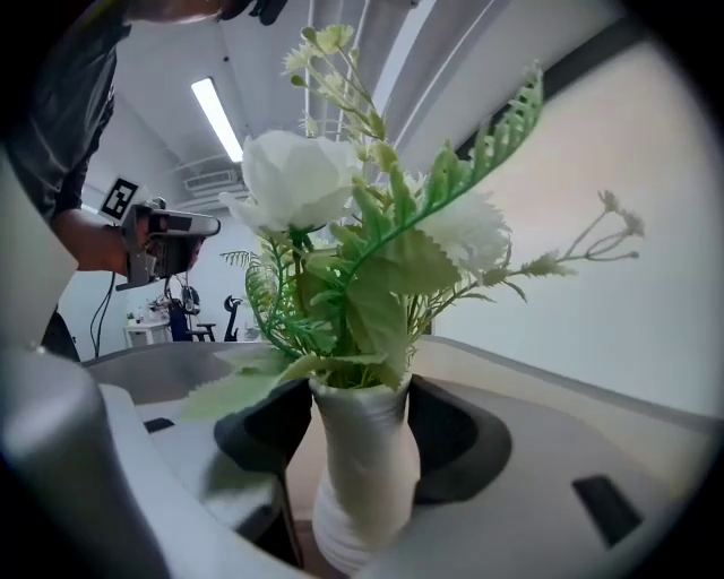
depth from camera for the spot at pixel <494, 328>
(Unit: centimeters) 67.2
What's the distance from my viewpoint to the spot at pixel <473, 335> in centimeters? 80.2
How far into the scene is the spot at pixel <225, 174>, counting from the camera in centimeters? 189.8
